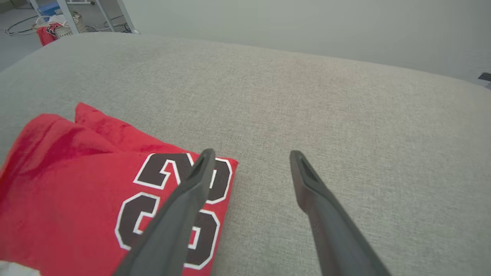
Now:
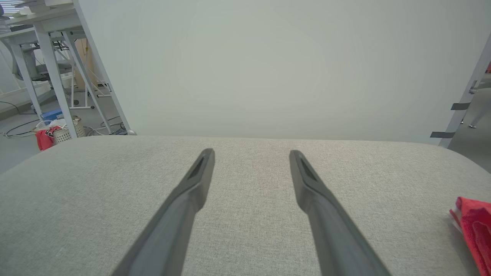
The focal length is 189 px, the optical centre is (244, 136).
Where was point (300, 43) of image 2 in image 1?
out of view
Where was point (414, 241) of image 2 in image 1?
[435, 179]
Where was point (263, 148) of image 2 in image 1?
[286, 61]
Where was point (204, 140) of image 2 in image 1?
[217, 45]
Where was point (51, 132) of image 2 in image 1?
[52, 29]
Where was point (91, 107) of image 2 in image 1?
[91, 3]
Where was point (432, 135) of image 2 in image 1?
[481, 77]
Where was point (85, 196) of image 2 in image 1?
[91, 94]
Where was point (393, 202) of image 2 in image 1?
[424, 138]
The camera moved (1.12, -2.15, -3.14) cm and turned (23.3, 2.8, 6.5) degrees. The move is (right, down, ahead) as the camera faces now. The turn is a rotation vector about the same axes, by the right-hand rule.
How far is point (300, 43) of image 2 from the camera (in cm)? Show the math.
Same point in image 1: out of view, so can't triangulate
Estimated depth ≈ 50.9 cm
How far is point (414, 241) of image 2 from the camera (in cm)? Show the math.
Same point in image 1: (435, 179)
Lens distortion: too large to triangulate
Estimated depth ≈ 20.9 cm
